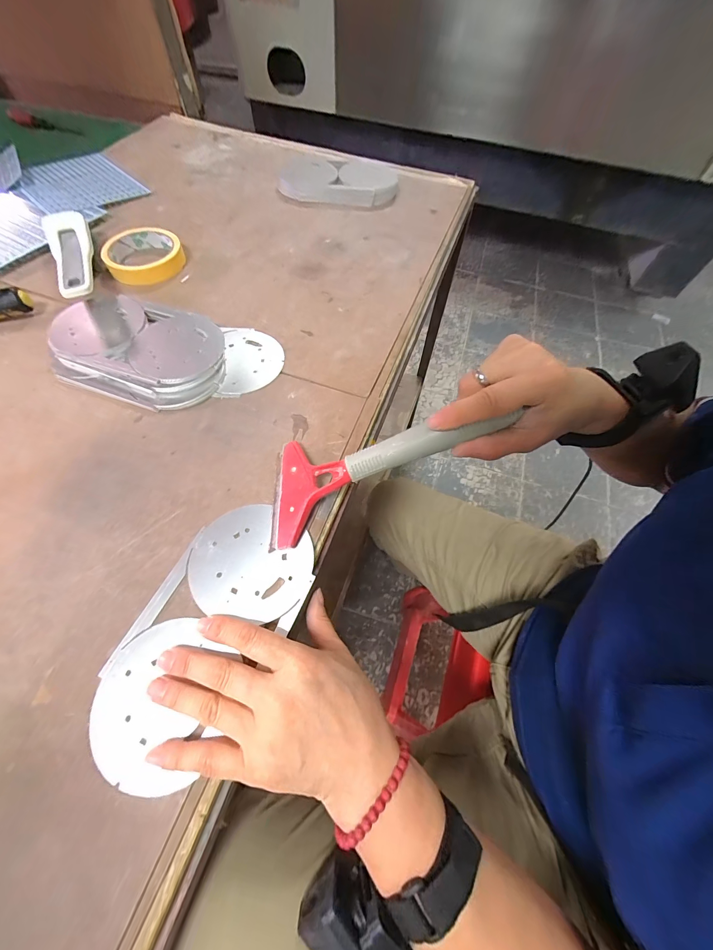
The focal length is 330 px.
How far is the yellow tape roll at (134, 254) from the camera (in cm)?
44.4
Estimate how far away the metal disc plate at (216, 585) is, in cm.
24.2
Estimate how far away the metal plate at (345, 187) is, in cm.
54.9
